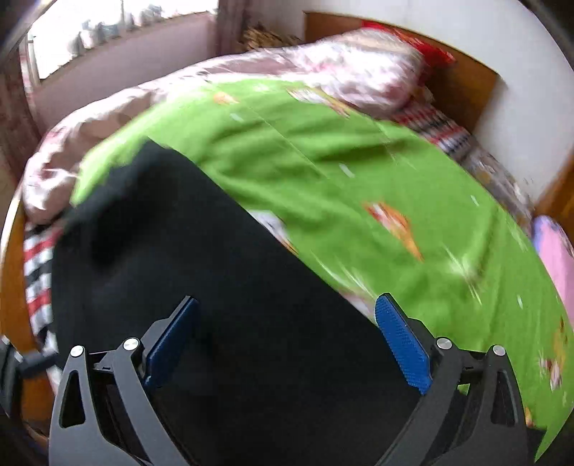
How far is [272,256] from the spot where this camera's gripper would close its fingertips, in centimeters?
2.8

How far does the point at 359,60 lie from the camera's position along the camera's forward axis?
763mm

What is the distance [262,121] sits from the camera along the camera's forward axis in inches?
9.69

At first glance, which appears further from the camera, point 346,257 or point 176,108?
point 176,108

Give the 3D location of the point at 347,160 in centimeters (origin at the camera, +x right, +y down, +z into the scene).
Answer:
(6.9, -9.0, 23.7)

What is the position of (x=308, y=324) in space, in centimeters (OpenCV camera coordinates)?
(1.1, 4.8, 11.6)

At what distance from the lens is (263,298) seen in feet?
0.403

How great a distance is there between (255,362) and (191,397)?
46 mm

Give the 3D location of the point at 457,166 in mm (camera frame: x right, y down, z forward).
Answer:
(287, -121, 279)

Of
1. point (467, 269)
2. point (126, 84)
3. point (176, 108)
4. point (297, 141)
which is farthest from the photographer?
point (126, 84)

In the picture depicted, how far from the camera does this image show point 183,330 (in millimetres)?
89

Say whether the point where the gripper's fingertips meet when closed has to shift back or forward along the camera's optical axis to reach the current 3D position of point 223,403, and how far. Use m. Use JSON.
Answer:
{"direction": "back", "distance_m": 0.036}

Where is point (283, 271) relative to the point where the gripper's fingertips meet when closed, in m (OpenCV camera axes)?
(-0.004, -0.017, 0.000)

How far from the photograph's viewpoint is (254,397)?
9.6cm

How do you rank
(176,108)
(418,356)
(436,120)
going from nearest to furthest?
(418,356)
(176,108)
(436,120)

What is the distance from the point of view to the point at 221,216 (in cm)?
14.5

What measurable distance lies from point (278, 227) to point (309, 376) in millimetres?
116

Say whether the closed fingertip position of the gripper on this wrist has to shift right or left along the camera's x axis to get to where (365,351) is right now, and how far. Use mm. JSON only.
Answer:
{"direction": "right", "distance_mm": 43}

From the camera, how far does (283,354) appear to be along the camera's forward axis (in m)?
0.108

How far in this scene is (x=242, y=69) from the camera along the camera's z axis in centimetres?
78.3

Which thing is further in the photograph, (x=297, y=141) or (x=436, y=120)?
(x=436, y=120)

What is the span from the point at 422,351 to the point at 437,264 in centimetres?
14.1

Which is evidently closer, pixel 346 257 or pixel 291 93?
pixel 346 257

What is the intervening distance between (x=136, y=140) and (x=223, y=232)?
9.67 inches

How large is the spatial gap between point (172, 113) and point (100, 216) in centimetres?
21.3

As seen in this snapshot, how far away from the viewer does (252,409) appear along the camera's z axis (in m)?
0.092

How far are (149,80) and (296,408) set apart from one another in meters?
2.029
